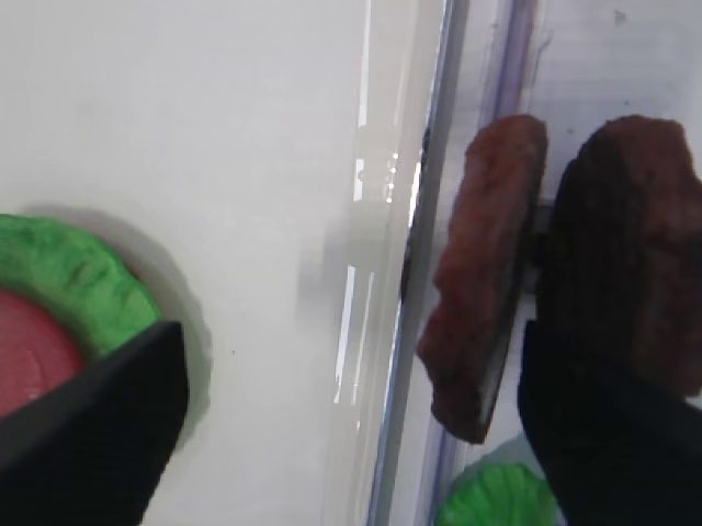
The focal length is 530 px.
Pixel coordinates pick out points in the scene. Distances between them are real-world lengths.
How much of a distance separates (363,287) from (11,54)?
161 mm

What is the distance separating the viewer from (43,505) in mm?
68

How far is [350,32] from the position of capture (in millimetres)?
193

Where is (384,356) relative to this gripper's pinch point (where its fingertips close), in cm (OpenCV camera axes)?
(1.2, 1.8, 8.8)

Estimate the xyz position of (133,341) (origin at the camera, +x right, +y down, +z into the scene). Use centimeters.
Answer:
(-4.4, 1.9, 10.7)

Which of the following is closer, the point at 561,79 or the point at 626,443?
the point at 626,443

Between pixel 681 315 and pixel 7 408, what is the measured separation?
215 mm

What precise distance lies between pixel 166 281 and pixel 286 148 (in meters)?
0.07

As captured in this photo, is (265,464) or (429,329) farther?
(265,464)

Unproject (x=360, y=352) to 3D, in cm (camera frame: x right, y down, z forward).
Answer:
(0.2, 4.2, 21.1)

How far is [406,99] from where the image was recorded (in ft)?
0.64

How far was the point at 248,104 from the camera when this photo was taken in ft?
0.66

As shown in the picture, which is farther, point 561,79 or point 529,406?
point 561,79

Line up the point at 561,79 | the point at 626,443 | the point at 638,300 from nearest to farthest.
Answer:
1. the point at 626,443
2. the point at 638,300
3. the point at 561,79

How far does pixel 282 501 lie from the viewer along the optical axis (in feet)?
0.73

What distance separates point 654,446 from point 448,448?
15.3 cm

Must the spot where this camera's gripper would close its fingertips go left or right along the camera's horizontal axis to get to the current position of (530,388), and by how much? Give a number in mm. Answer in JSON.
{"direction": "right", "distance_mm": 38}

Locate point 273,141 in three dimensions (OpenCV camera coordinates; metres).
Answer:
(-0.030, -0.039, 0.201)

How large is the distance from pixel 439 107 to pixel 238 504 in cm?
18.0

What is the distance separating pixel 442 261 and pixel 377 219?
0.286 feet

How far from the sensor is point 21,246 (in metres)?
0.20

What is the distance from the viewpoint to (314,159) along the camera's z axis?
7.90 inches

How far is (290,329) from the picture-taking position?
212mm

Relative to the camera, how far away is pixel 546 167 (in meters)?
0.20

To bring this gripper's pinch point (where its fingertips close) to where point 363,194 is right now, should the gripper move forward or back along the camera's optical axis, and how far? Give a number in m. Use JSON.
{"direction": "forward", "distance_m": 0.078}

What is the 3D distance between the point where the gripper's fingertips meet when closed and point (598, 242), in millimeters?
69

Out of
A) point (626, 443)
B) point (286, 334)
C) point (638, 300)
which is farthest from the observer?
point (286, 334)
